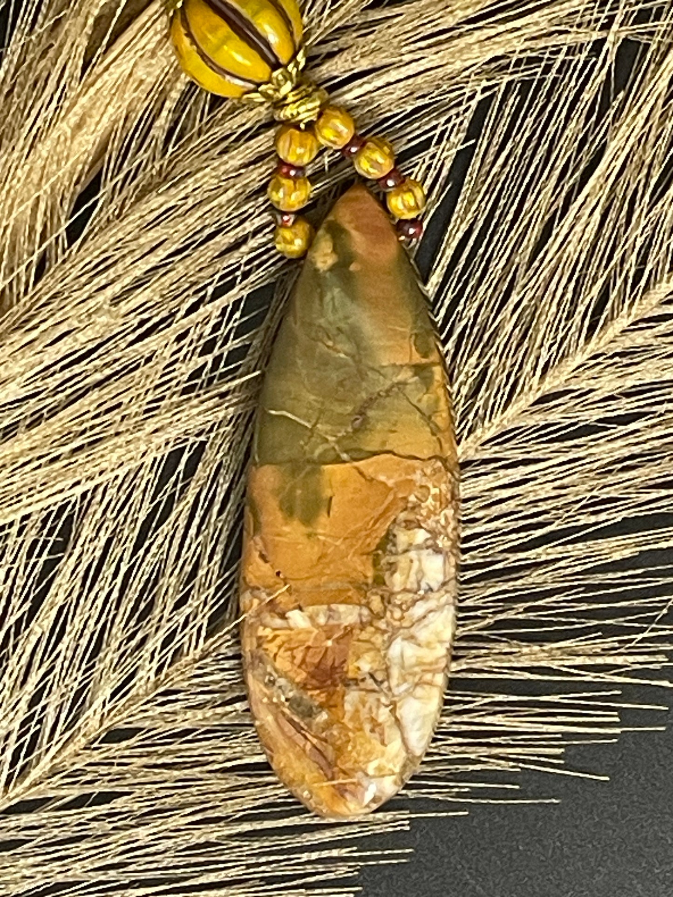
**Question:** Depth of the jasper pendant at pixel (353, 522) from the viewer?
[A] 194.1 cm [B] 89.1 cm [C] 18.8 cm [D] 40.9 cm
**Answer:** C

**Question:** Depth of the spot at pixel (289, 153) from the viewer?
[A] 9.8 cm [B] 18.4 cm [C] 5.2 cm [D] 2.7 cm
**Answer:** B

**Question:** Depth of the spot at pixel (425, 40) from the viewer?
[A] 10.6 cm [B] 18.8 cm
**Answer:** B

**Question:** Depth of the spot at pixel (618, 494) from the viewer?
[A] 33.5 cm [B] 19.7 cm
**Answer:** B

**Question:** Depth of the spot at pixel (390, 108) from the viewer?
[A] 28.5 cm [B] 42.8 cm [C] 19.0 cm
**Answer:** C

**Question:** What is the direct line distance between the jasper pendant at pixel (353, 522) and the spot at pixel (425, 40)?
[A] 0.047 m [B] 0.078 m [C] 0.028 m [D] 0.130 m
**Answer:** A

